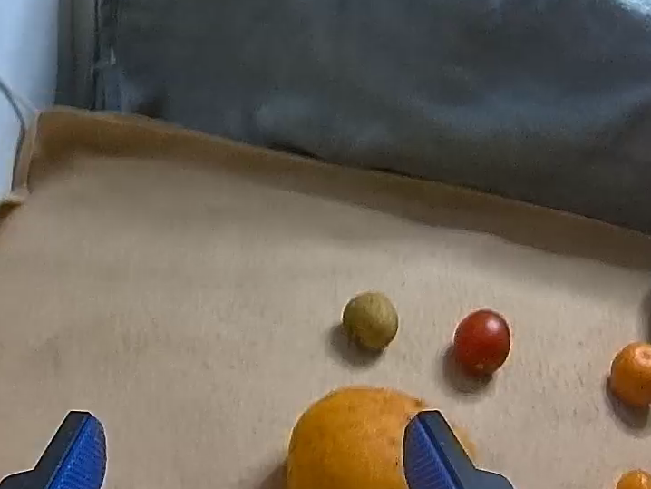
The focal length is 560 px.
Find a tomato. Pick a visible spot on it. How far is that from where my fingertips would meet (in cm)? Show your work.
Where the fingertips would meet: pixel (254, 421), depth ~ 13.1 cm
Tomato: pixel (480, 342), depth ~ 25.7 cm
Forward = object depth - fingertip depth = 25.7 - 13.1 = 12.6 cm
Right of the fingertips ~ 11.1 cm
Down from the fingertips ~ -0.2 cm
Total distance = sqrt(forward**2 + right**2 + down**2) = sqrt(12.6**2 + 11.1**2 + (-0.2)**2) = 16.8 cm
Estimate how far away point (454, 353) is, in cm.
27.7
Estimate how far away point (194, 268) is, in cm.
29.9
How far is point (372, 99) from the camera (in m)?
0.34
